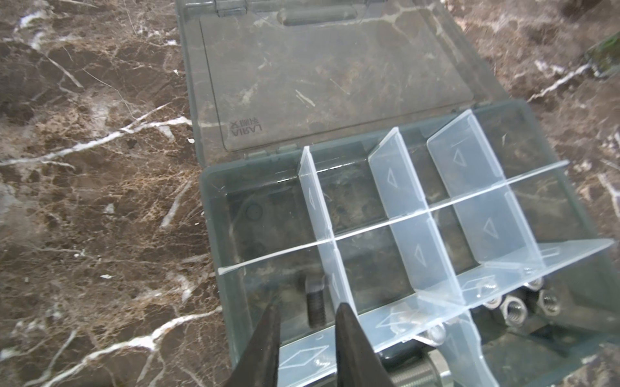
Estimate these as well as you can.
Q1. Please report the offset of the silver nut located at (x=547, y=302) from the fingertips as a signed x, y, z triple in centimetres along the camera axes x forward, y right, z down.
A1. (11.2, 22.9, 4.7)

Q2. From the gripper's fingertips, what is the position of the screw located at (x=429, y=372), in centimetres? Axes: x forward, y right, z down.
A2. (6.9, 9.3, 7.6)

